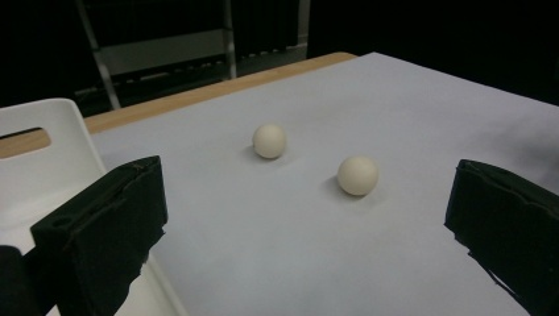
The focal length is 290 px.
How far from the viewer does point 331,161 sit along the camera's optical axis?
0.341 meters

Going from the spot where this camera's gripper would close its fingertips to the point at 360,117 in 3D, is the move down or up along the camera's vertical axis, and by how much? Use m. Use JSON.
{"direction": "up", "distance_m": 0.068}

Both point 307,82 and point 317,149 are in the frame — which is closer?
point 317,149

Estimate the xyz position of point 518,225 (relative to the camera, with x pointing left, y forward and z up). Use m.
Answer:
(-0.053, 0.063, -0.015)

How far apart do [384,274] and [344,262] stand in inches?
1.23

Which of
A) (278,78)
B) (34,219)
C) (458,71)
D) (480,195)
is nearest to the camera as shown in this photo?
(480,195)

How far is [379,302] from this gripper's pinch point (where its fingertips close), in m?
0.149

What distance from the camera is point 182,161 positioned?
13.17 inches

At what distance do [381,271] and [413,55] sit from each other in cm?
86.9

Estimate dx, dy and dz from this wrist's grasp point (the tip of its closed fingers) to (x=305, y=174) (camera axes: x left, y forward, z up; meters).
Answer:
(-0.019, 0.206, -0.010)

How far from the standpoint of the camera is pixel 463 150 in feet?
1.194

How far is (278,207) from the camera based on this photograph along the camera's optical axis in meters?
0.279

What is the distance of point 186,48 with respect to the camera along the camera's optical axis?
1785 mm

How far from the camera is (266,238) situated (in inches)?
9.80

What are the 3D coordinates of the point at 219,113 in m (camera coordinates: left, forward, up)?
(0.090, 0.428, 0.067)

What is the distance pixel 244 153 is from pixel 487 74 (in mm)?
756

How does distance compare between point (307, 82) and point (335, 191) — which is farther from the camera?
point (307, 82)

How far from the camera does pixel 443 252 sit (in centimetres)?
24.2

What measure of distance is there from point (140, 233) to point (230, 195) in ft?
0.718

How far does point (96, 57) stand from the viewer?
1449 mm

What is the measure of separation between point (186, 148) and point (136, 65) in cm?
154.8

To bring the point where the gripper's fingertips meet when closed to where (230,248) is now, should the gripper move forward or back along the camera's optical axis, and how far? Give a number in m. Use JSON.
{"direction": "forward", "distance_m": 0.127}

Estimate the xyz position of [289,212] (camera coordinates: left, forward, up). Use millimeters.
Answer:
(-9, 274, -52)

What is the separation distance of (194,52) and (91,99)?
72.9cm

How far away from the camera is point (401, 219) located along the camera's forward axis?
271mm

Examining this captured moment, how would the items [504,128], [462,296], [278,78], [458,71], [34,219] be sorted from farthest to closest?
1. [458,71]
2. [278,78]
3. [504,128]
4. [34,219]
5. [462,296]

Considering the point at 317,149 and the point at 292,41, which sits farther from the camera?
the point at 292,41
